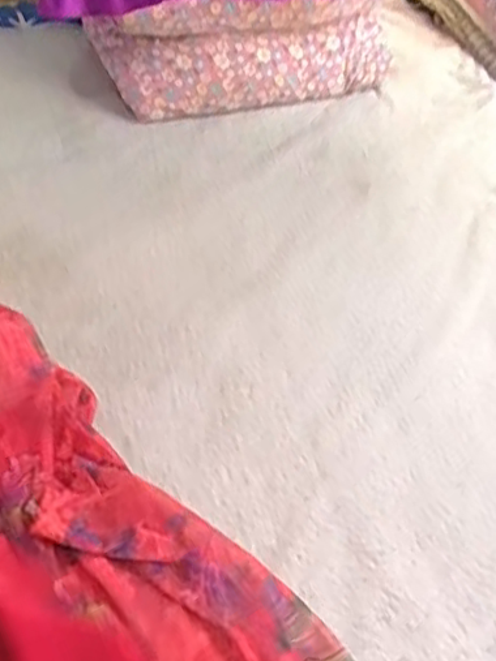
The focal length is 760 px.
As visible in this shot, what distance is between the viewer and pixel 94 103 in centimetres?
114.2

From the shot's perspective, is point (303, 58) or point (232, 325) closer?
point (232, 325)

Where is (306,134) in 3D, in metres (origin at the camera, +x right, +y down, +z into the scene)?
(0.091, -0.308, 1.197)

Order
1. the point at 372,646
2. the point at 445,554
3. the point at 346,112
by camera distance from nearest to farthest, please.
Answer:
1. the point at 372,646
2. the point at 445,554
3. the point at 346,112

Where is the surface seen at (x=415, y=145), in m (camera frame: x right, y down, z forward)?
(0.261, -0.288, 1.184)

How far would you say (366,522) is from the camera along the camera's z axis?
0.738m

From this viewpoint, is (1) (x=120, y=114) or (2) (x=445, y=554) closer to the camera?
(2) (x=445, y=554)

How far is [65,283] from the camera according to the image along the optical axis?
930 mm

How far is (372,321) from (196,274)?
0.226m

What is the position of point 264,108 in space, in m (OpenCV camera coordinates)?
(0.026, -0.349, 1.200)

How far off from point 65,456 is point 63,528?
81 mm

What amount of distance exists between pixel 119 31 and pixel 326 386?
58.7cm

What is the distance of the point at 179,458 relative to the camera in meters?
0.756

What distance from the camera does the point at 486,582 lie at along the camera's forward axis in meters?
0.713

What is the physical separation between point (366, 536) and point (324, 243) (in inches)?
17.47

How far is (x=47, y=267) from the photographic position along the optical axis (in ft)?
3.178

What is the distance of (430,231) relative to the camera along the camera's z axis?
3.485ft

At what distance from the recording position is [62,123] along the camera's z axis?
1.102 metres

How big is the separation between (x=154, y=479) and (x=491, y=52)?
40.71 inches

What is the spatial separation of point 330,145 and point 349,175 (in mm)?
75

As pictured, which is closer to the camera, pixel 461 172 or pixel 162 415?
pixel 162 415

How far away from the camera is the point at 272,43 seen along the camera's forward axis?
1.158 meters

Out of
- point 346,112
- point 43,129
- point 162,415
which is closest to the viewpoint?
point 162,415
